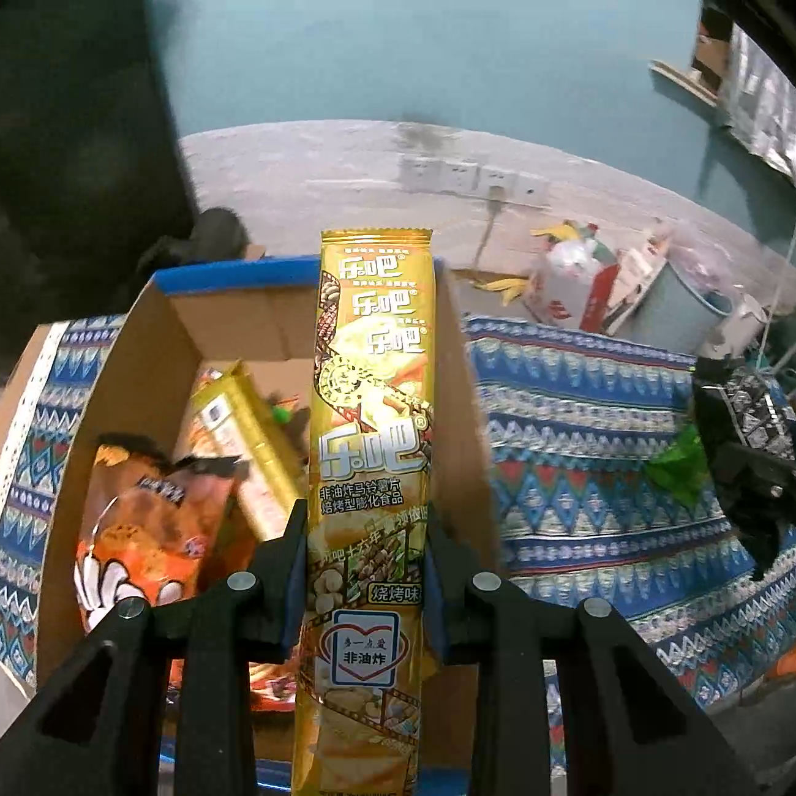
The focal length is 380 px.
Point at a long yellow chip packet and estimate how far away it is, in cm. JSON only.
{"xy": [357, 700], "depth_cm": 8.3}
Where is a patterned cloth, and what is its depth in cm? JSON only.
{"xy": [578, 410], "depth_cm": 30.6}
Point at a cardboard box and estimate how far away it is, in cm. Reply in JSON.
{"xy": [198, 316], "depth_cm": 28.8}
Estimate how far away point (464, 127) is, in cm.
58.1
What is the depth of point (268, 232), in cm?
85.2
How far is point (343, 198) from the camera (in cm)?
76.3
